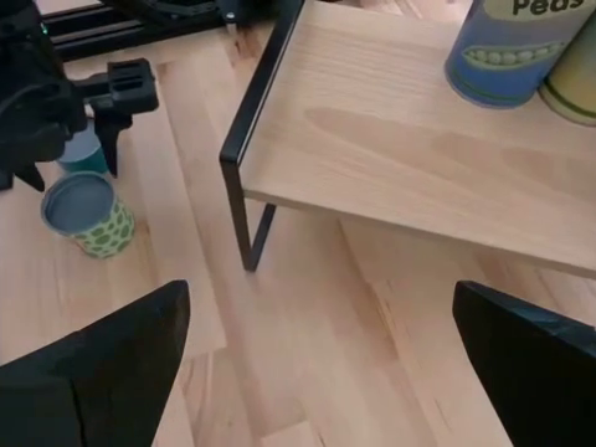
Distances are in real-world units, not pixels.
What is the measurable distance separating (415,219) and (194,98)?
337 millimetres

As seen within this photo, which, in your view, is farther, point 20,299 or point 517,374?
point 20,299

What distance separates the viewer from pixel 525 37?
239mm

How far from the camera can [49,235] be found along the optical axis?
1.311 ft

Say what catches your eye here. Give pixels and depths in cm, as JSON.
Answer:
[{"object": "sixth can", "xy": [88, 214], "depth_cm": 36.1}]

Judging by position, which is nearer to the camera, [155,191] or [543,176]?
[543,176]

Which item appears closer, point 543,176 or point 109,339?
point 109,339

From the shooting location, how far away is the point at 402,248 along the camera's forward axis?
0.399m

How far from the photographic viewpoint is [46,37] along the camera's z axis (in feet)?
0.894

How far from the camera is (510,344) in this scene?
0.278 feet

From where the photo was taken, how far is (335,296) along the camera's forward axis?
0.375 metres

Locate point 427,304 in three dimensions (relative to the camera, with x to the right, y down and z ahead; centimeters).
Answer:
(11.9, 7.5, 37.2)

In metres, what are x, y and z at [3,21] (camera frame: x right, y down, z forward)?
(-0.183, -0.125, 0.244)

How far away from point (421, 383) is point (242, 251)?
18.8 centimetres

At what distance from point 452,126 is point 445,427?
0.240 meters

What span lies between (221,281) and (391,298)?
0.160 m

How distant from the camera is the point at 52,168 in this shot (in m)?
0.435

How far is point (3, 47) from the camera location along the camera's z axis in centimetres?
25.1
